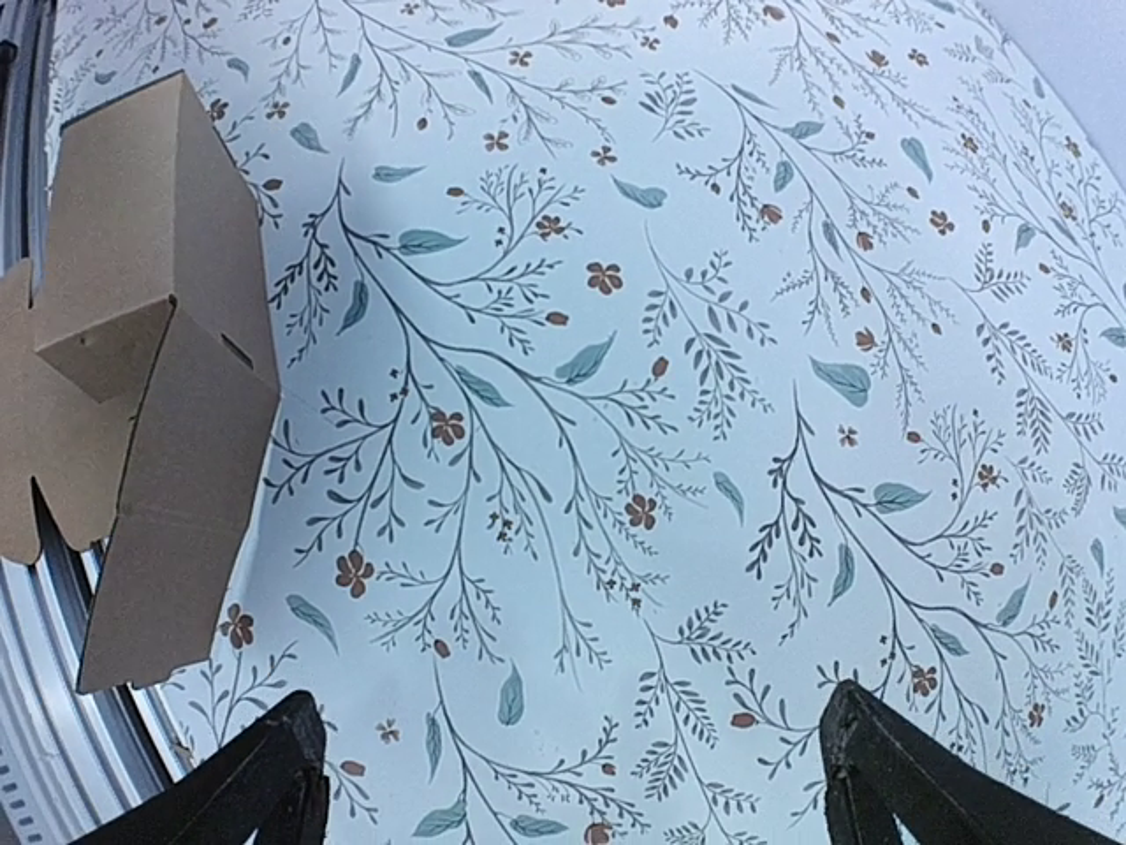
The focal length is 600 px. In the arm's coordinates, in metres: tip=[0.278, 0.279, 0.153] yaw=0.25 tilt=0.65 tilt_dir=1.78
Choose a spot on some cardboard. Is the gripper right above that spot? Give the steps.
Cardboard: at (173, 333)
Going straight down, the gripper lands at: (561, 628)
Gap right in the picture ≈ -0.115 m
Gap up in the picture ≈ 0.091 m
Picture right, in the arm's axes = (cos(yaw), sin(yaw)) = (cos(0.25), sin(0.25)) = (0.969, 0.247)
Picture up, in the arm's axes = (-sin(yaw), cos(yaw)) = (-0.247, 0.969)
Move = gap right * picture right + gap up * picture up = -0.115 * (0.969, 0.247) + 0.091 * (-0.247, 0.969) = (-0.134, 0.060) m
New position = tip + move = (0.278, 0.279) + (-0.134, 0.060) = (0.144, 0.339) m
Distance to move = sqrt((-0.134)^2 + 0.060^2) = 0.147 m
Lined up (within 0.02 m)? 0.147 >= 0.02, so no
